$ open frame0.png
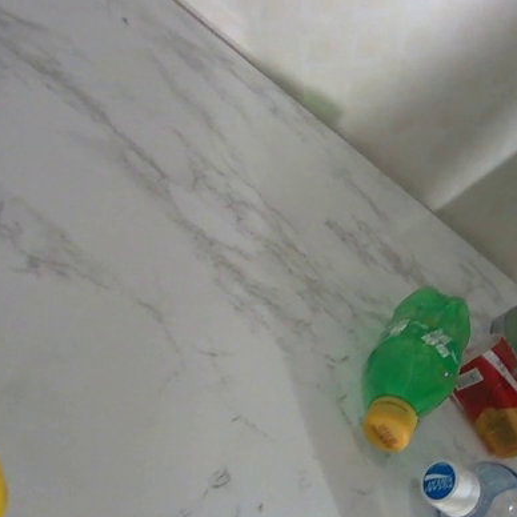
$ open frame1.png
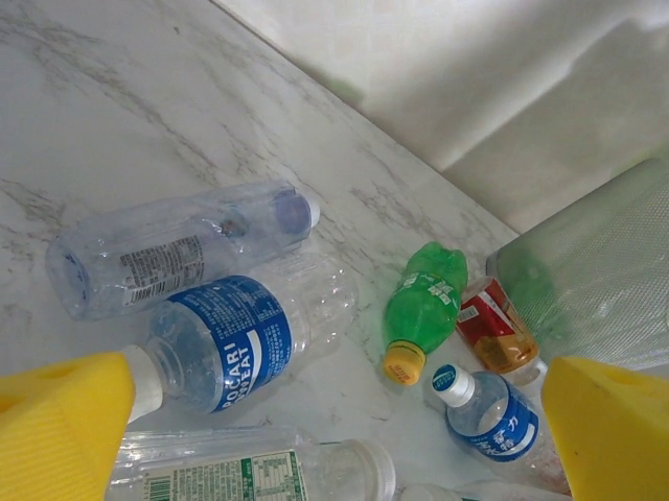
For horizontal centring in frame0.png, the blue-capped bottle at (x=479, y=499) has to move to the left.
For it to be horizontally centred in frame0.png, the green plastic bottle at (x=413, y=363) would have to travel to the left.
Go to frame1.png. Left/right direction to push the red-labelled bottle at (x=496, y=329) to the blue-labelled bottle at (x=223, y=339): left.
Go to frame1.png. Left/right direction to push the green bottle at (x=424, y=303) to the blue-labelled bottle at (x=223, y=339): left.
